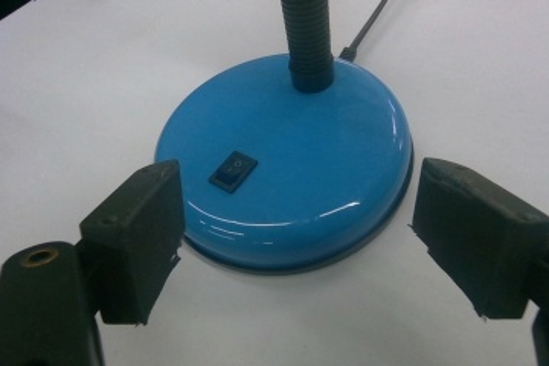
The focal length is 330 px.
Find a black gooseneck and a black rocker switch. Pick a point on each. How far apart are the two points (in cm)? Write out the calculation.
Black gooseneck: at (307, 38), depth: about 16.1 cm
Black rocker switch: at (232, 168), depth: about 16.1 cm
Offset in the image plane: about 7.3 cm
Depth offset = 16.1 - 16.1 = 0.0 cm
Distance = sqrt(offset in the image plane^2 + depth offset^2) = sqrt(7.3^2 + 0.0^2) = 7.3 cm
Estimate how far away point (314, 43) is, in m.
0.163
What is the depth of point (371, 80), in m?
0.183
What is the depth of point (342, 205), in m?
0.145
